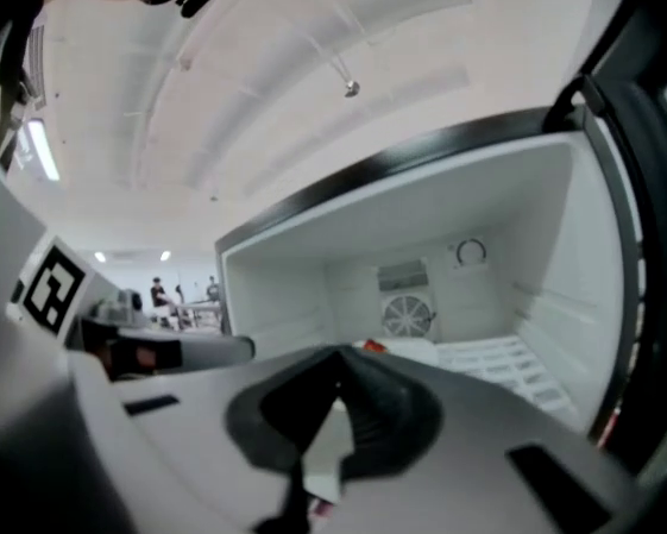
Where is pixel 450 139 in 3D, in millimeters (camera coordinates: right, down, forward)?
(68, -74, 79)

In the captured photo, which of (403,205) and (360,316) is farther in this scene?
(360,316)

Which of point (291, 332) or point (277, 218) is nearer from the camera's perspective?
point (277, 218)

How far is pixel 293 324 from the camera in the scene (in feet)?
0.996

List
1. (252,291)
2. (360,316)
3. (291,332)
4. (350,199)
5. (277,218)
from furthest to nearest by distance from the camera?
(360,316) → (291,332) → (252,291) → (277,218) → (350,199)

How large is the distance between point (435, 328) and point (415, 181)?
259 mm

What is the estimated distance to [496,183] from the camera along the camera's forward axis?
0.096 m

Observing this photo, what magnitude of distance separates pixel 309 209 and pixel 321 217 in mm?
11

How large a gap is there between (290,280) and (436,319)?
259 mm

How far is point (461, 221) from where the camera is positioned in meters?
0.190

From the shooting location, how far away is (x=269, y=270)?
0.917ft

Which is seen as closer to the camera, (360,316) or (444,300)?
(444,300)

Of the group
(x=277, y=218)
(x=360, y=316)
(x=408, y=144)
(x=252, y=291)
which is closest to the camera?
(x=408, y=144)

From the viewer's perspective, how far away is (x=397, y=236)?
22.9 cm

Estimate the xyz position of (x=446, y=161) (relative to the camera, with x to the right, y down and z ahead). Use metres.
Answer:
(0.065, -0.061, 0.083)

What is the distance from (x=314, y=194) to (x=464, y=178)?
0.354ft

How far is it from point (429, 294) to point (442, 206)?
0.585ft

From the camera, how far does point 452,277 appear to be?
0.253 meters

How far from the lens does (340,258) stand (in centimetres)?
34.8

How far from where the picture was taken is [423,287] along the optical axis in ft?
0.912

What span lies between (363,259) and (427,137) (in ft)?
0.848

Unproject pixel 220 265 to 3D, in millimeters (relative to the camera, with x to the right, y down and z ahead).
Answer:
(-157, -1, 226)

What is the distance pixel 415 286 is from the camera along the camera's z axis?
0.937 ft
